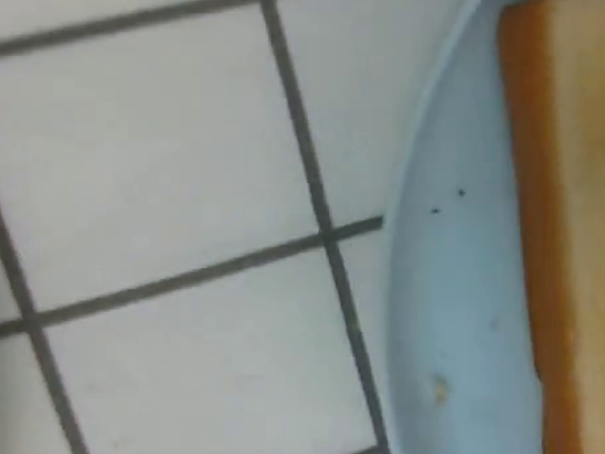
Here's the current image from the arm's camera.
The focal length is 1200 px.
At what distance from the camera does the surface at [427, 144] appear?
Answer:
20.9cm
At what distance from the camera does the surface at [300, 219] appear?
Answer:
21.2cm
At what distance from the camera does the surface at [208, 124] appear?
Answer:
20.6cm
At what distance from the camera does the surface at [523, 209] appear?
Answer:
21.5cm
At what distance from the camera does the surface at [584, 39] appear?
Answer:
19.8cm
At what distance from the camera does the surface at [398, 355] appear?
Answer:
21.0cm
